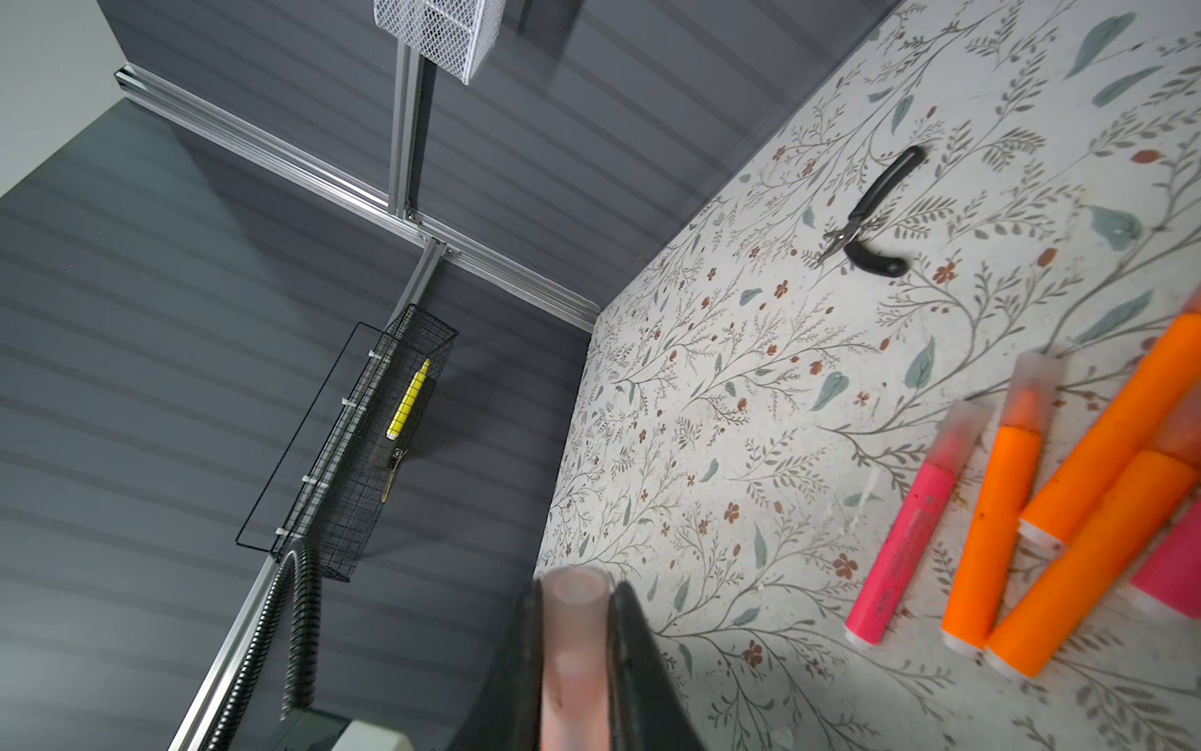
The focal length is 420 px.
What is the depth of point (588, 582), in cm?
8.8
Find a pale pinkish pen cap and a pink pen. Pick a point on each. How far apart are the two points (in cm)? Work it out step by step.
Pale pinkish pen cap: at (965, 420), depth ≈ 21.6 cm
Pink pen: at (894, 567), depth ≈ 22.0 cm
Gap across the image ≈ 8.0 cm
Depth gap = 22.0 − 21.6 = 0.4 cm
Total distance = √(gap across the image² + depth gap²) = √(8.0² + 0.4²) = 8.0 cm
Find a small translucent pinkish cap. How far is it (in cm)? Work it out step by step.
Location: (1028, 410)
Edge pixels: (1023, 428), (1042, 354)
Span in the image = √((1042 − 1023)² + (428 − 354)²) = 76 px
Physical span ≈ 3.4 cm
Depth = focal length × physical span / span in the image = 420 × 3.4 / 76 = 18.8 cm
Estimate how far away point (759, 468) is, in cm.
34.4
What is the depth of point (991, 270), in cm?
24.0
